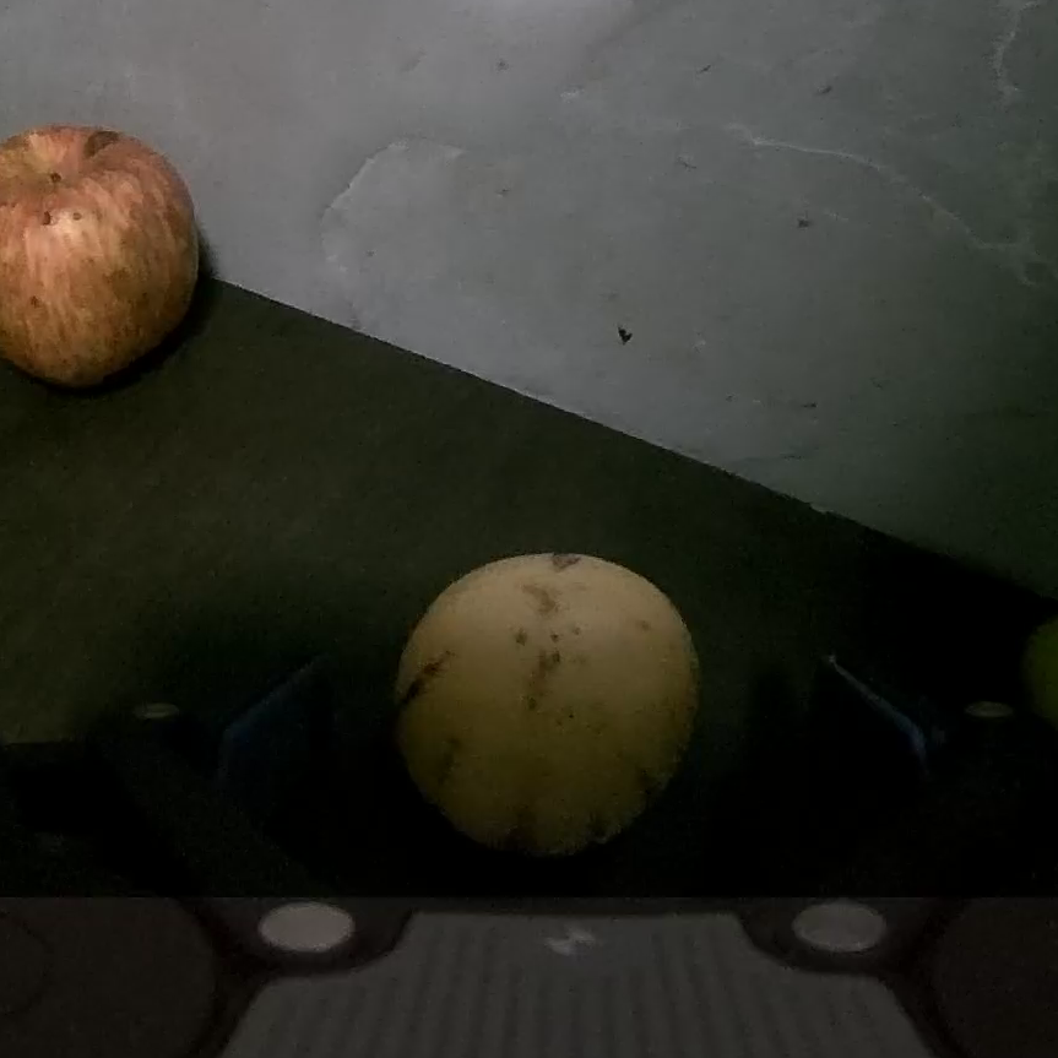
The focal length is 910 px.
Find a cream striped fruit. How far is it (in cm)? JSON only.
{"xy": [547, 692], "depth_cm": 12.7}
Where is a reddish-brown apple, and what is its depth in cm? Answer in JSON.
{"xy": [70, 221], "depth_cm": 17.2}
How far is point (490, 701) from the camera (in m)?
0.13
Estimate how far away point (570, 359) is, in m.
0.22
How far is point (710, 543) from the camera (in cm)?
21.0
